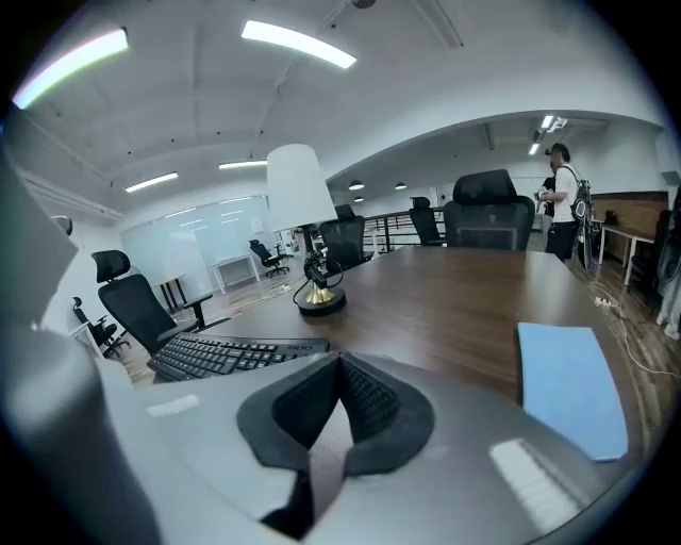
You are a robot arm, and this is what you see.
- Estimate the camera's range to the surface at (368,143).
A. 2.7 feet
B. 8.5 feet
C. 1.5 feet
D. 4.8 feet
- B. 8.5 feet
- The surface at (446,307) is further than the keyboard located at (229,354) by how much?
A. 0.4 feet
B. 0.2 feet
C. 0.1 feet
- B. 0.2 feet
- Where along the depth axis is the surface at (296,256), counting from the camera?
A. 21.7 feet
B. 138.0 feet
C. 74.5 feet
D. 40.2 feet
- A. 21.7 feet
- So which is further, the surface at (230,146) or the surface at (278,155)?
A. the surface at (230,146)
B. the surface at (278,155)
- A. the surface at (230,146)
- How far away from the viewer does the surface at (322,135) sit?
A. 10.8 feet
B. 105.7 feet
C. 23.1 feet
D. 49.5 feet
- A. 10.8 feet
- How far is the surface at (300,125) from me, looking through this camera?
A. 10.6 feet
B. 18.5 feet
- A. 10.6 feet
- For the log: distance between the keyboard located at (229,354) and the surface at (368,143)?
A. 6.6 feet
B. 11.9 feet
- B. 11.9 feet
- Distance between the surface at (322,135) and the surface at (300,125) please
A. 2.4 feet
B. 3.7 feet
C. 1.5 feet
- A. 2.4 feet
